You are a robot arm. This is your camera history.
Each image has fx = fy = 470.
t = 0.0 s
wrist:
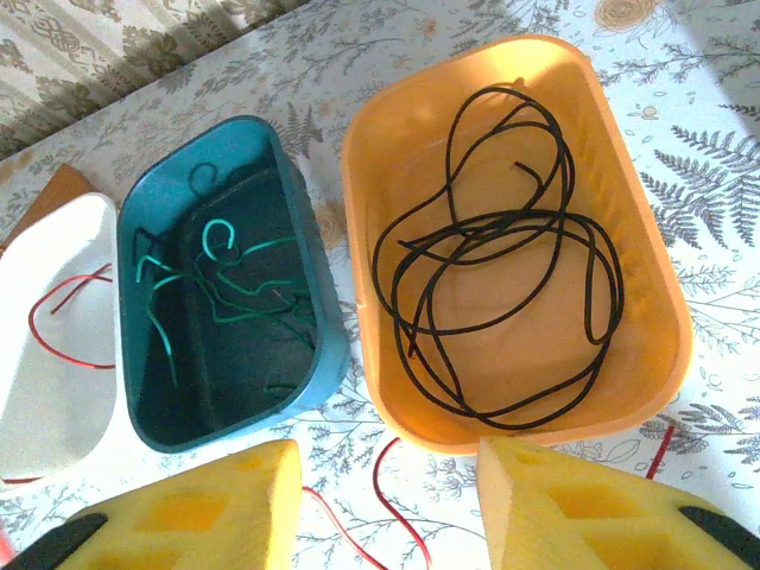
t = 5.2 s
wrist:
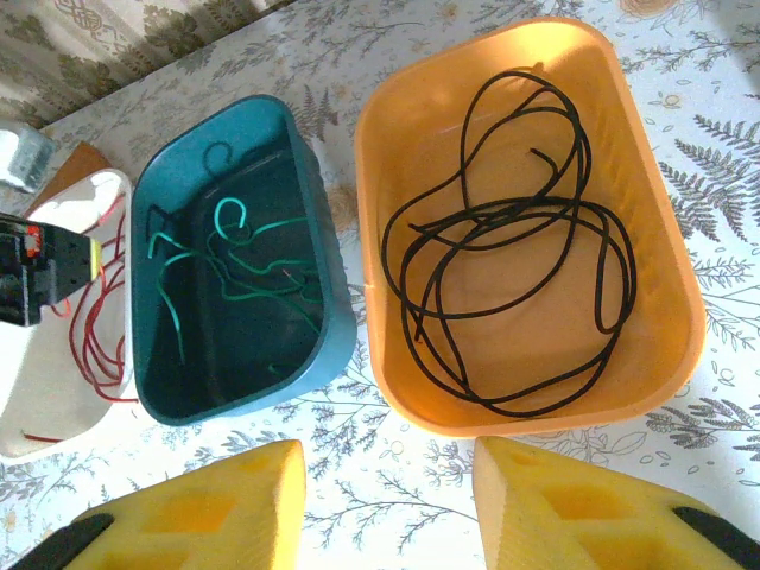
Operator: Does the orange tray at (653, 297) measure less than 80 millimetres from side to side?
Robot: nope
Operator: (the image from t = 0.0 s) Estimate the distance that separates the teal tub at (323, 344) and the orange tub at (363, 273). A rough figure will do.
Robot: 49 millimetres
